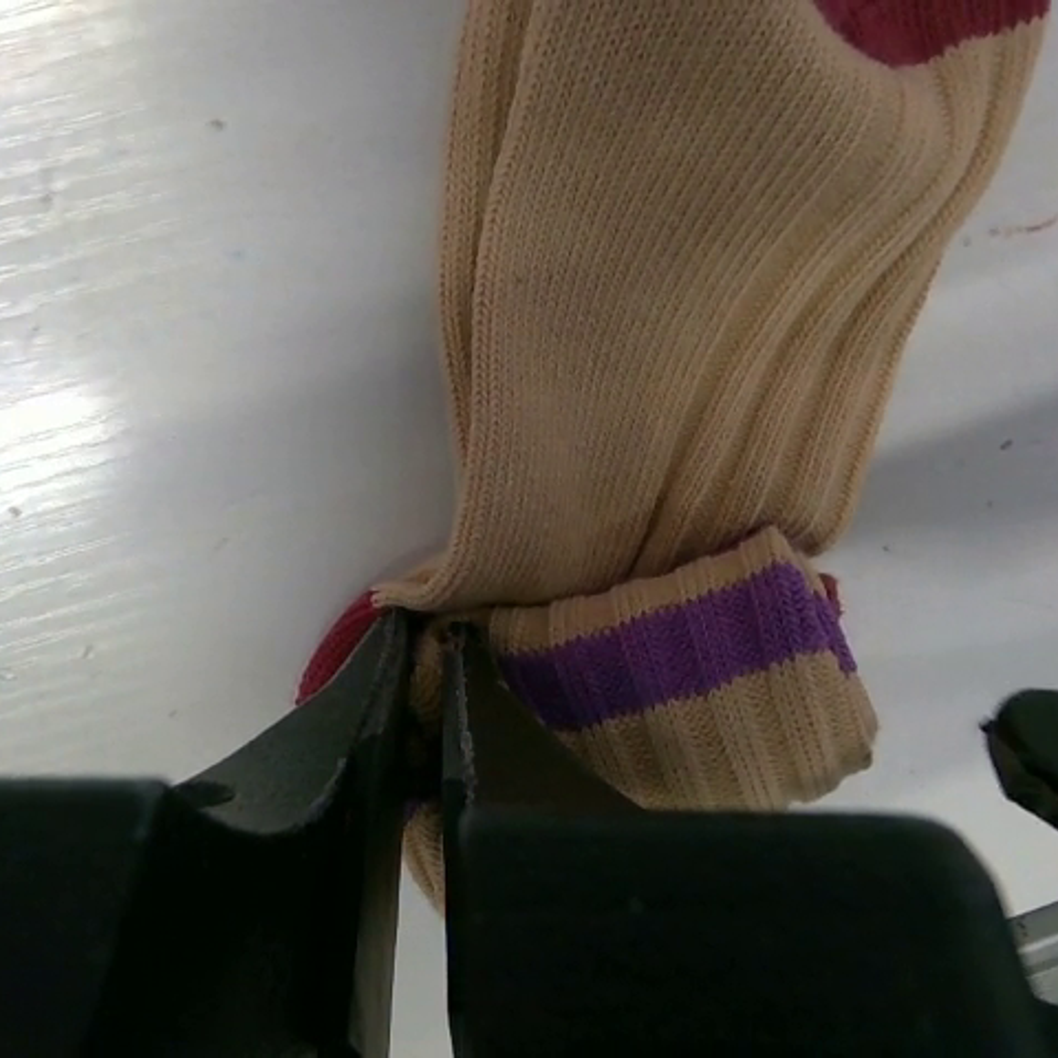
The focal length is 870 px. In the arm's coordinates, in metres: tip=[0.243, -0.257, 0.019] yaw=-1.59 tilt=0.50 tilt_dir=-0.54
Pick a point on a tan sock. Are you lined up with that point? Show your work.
Tan sock: at (706, 197)
Going straight down, the gripper lands at: (417, 601)
Error right in the picture ≈ 0.041 m
Error up in the picture ≈ 0.072 m
Picture right, in the arm's axes = (cos(yaw), sin(yaw)) = (cos(-1.59), sin(-1.59)) = (-0.019, -1.000)
Picture up, in the arm's axes = (-sin(yaw), cos(yaw)) = (1.000, -0.019)
Move = error right * picture right + error up * picture up = 0.041 * (-0.019, -1.000) + 0.072 * (1.000, -0.019) = (0.071, -0.042) m
Goal = tip + move = (0.243, -0.257) + (0.071, -0.042) = (0.314, -0.299) m
Length of the move = sqrt(0.071^2 + (-0.042)^2) = 0.082 m
Lined up (within 0.02 m)? 0.082 >= 0.02, so no
